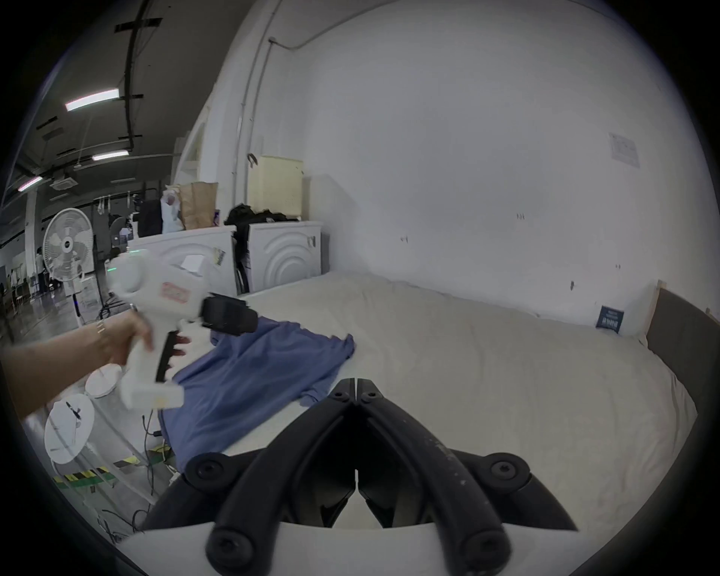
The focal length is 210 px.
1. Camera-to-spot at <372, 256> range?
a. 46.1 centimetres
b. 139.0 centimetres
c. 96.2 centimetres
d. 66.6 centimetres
b
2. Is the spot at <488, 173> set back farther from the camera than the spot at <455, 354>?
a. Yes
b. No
a
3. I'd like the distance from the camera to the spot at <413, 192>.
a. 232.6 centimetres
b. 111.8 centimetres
b
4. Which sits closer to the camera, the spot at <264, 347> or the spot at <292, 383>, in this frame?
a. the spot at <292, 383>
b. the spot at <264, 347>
a
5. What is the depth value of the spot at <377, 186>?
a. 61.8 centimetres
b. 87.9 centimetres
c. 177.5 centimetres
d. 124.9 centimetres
d
